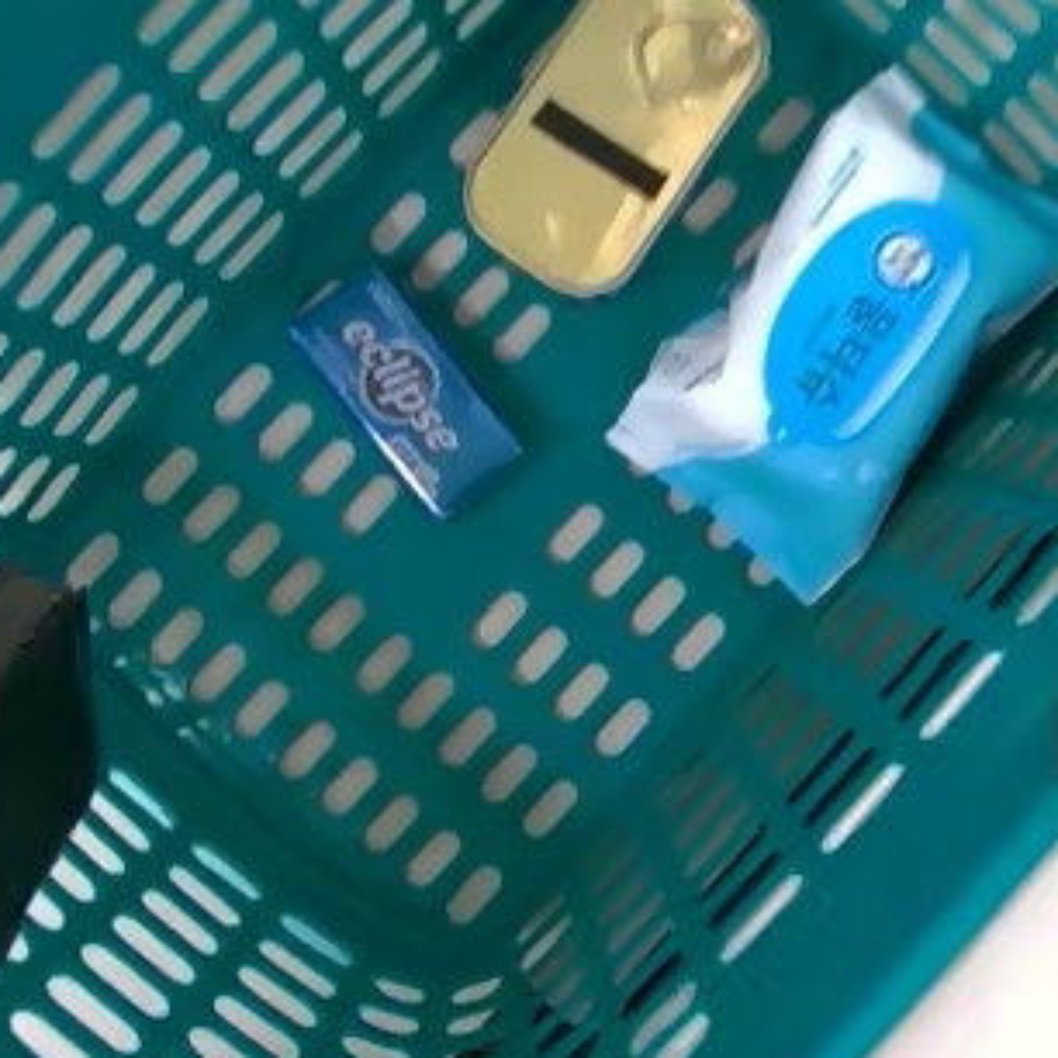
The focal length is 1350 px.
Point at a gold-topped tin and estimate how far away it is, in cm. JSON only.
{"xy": [620, 122], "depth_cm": 39.6}
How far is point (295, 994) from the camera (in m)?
0.380
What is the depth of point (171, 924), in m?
0.368
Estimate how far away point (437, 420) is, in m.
0.420
